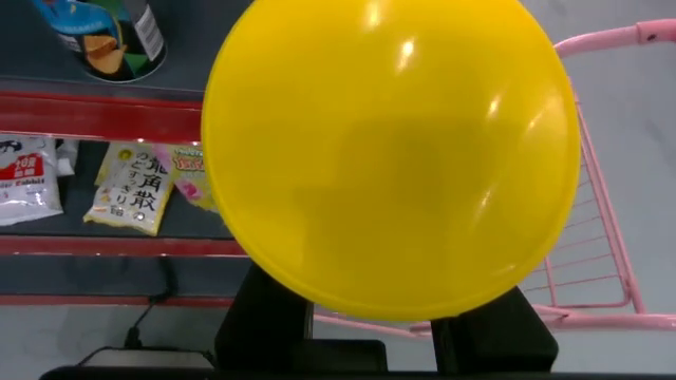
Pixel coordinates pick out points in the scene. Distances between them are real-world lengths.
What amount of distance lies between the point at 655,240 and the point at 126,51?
2.04 metres

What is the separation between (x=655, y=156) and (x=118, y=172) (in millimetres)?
2249

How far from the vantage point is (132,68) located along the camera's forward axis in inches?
10.37

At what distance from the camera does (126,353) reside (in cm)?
83.7

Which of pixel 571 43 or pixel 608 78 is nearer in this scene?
pixel 571 43

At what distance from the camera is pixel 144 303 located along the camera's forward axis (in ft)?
3.31

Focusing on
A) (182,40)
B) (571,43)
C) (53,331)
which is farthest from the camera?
(53,331)

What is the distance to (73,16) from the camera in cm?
21.5

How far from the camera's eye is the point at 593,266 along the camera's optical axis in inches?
50.81

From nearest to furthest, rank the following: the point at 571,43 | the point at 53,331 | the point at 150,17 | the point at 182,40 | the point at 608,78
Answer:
the point at 150,17, the point at 182,40, the point at 571,43, the point at 53,331, the point at 608,78

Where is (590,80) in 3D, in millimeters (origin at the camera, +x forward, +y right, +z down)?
(1834, 1359, -590)

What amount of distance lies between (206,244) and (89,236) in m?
0.21

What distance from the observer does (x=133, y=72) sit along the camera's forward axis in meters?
0.27

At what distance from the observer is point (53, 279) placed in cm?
96.8

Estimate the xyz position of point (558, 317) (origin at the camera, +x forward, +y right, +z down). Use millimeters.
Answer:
(469, 302, 173)

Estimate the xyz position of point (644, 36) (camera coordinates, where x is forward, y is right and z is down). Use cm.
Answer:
(51.8, 46.4, -23.4)

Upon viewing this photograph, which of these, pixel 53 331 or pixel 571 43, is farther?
pixel 53 331

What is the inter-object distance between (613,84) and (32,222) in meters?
2.46

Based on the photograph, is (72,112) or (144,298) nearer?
(72,112)

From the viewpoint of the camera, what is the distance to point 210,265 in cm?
103.0

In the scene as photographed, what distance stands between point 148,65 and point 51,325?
1.09m

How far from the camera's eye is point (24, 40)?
0.888ft

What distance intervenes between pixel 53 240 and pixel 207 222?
272mm
